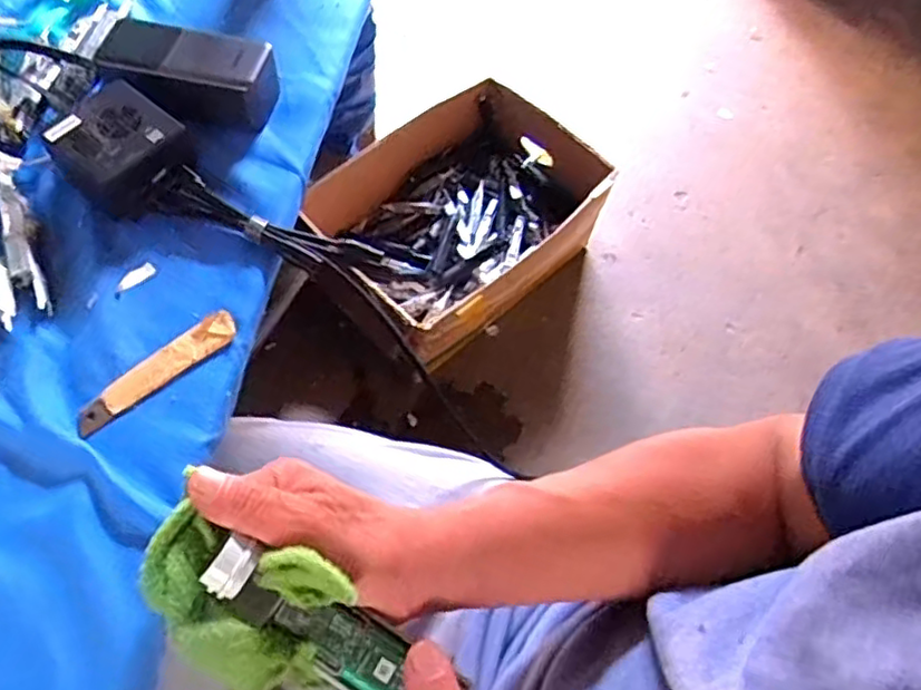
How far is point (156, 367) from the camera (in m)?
0.45
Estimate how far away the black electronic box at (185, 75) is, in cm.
56.0
